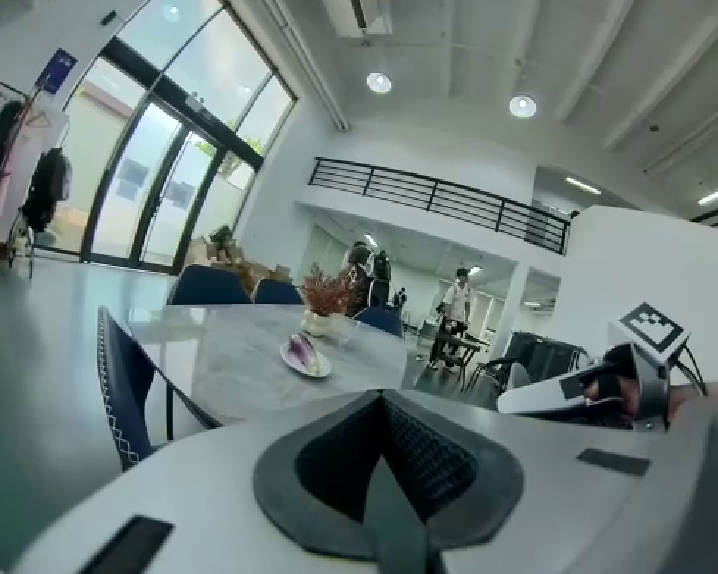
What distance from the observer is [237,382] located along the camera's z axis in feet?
1.226

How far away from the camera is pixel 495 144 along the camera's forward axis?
13.335 ft

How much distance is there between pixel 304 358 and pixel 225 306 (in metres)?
0.445

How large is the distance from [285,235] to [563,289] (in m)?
6.262

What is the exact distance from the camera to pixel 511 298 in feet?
12.654

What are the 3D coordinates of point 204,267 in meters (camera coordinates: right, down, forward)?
(-0.651, -0.078, 0.844)

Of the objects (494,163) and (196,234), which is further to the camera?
(494,163)

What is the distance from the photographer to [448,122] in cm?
436.8

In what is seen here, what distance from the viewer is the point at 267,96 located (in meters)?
3.578

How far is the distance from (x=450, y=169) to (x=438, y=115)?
161.5cm

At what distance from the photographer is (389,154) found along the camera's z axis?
4.779m

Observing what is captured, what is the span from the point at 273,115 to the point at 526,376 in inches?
234.23

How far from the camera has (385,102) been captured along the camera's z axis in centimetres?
479.8

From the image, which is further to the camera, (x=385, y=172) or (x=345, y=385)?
(x=385, y=172)

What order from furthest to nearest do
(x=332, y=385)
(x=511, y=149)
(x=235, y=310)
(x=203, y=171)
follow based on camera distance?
(x=511, y=149)
(x=203, y=171)
(x=235, y=310)
(x=332, y=385)

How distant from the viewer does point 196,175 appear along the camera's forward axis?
3.071 metres

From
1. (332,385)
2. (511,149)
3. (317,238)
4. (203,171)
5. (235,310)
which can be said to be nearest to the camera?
(332,385)

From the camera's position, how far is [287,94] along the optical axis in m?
3.955

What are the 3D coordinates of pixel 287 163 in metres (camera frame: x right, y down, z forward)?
(-1.633, -2.734, 4.480)

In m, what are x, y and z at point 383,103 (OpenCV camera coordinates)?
(0.581, -4.844, 4.811)

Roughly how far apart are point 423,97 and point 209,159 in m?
5.158

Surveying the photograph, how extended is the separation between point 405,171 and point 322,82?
8.826 feet
